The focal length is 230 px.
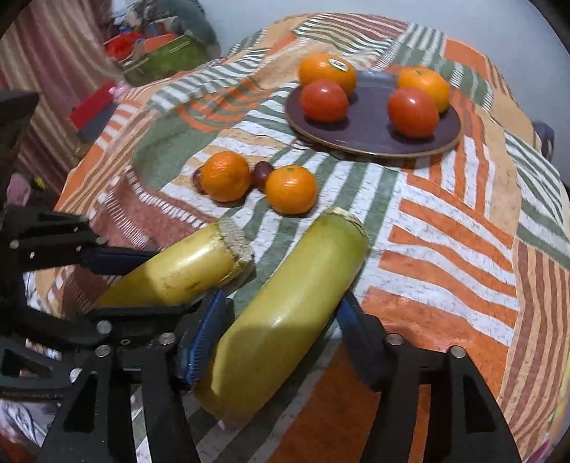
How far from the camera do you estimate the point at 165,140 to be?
0.227 meters

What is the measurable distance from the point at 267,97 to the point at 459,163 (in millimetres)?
228

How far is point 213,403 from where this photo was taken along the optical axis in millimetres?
69

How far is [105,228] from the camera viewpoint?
0.160 meters

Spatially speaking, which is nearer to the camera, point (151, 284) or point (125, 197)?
point (151, 284)

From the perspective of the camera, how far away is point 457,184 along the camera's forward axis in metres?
0.142

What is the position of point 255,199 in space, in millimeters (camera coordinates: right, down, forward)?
(-21, -23, 163)

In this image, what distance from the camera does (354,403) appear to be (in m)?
0.080

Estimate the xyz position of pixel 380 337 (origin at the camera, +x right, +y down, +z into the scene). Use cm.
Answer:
(3.7, 4.0, 7.5)

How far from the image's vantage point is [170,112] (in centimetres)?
24.3

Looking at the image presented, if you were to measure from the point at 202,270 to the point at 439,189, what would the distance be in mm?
169

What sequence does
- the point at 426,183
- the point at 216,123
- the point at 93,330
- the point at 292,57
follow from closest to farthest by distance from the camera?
1. the point at 93,330
2. the point at 426,183
3. the point at 216,123
4. the point at 292,57

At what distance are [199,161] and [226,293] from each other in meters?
0.140

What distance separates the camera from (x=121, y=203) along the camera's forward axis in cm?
17.5

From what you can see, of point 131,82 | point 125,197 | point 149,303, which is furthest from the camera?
point 131,82

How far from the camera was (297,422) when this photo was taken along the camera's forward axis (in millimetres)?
77

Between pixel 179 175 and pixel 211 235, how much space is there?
120 millimetres

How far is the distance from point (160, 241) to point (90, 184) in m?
0.233

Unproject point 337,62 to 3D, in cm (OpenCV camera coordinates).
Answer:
(5.7, -17.8, 19.0)

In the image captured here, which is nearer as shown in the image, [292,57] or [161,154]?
[161,154]

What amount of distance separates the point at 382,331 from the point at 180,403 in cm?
7.7

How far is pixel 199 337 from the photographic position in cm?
7.4

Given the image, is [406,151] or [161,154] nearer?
[406,151]
